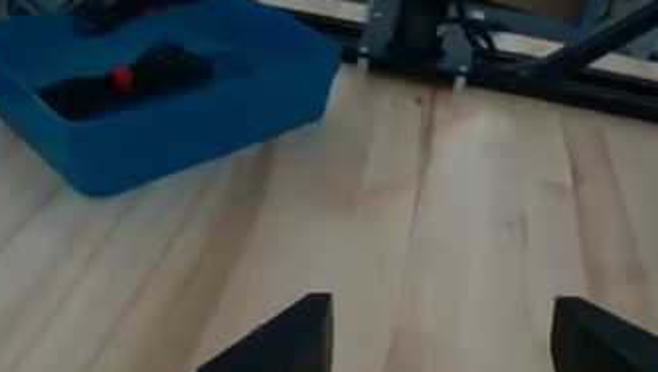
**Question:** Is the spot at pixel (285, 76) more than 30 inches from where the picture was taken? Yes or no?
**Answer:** No.

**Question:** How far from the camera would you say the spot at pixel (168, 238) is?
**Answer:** 18.1 inches.

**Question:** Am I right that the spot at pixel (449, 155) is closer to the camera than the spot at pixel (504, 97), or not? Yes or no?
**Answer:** Yes.

